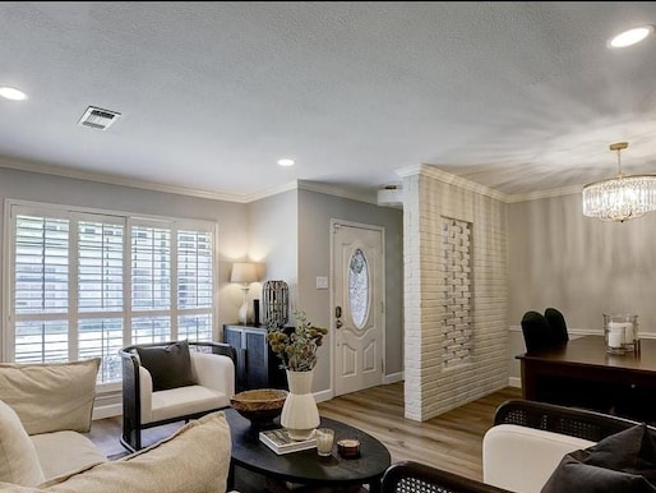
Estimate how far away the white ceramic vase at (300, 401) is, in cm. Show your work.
Opposite edges: (300, 371), (300, 440)
Actual size ≈ 34.1 cm
Apparent size = 440 − 371 = 69 px
Focal length ≈ 430 px
Depth = focal length × actual size ÷ apparent size = 430 × 34.1 ÷ 69 = 212.5 cm
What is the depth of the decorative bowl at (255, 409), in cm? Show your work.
Opposite edges: (230, 403), (285, 403)
Actual size ≈ 30.2 cm
Apparent size = 285 − 230 = 55 px
Depth = focal length × actual size ÷ apparent size = 430 × 30.2 ÷ 55 = 236.1 cm
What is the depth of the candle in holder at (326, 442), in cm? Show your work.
Opposite edges: (325, 428), (325, 456)
Actual size ≈ 13.5 cm
Apparent size = 456 − 428 = 28 px
Depth = focal length × actual size ÷ apparent size = 430 × 13.5 ÷ 28 = 207.3 cm
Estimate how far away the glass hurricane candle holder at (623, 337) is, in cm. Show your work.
Opposite edges: (621, 314), (621, 354)
Actual size ≈ 28.5 cm
Apparent size = 354 − 314 = 40 px
Depth = focal length × actual size ÷ apparent size = 430 × 28.5 ÷ 40 = 306.4 cm
